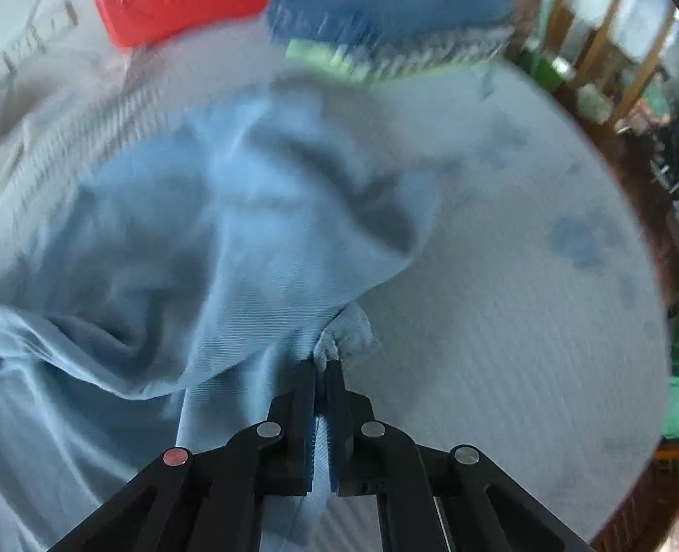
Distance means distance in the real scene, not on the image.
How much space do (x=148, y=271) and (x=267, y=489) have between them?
0.469 ft

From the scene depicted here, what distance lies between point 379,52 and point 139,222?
0.224 m

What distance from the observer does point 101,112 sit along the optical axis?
0.747 feet

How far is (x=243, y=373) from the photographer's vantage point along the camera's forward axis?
0.131 metres

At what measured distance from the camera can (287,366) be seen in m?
0.131

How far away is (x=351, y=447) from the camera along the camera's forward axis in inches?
2.80

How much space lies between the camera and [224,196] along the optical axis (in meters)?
0.171

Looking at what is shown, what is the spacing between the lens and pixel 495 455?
0.134 meters

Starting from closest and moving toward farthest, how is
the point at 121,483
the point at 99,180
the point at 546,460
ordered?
the point at 121,483
the point at 546,460
the point at 99,180

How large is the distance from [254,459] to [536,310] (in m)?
0.186

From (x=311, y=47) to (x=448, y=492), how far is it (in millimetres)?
355

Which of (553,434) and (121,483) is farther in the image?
(553,434)

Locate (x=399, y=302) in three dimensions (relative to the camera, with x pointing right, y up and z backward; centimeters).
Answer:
(3.4, -1.5, -16.5)

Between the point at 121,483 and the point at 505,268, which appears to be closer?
the point at 121,483

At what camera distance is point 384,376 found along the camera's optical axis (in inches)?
5.87

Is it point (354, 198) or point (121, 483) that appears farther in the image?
point (354, 198)

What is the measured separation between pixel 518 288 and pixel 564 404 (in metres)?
0.087

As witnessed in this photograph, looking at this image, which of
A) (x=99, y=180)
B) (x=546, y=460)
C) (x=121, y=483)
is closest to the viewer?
(x=121, y=483)

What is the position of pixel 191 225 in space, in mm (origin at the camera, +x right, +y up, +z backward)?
(-90, 32, -167)

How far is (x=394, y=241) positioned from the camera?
167mm

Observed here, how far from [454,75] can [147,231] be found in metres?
0.332

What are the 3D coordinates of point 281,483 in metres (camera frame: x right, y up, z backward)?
(-0.014, -0.051, -0.060)

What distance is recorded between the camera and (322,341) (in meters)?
0.134
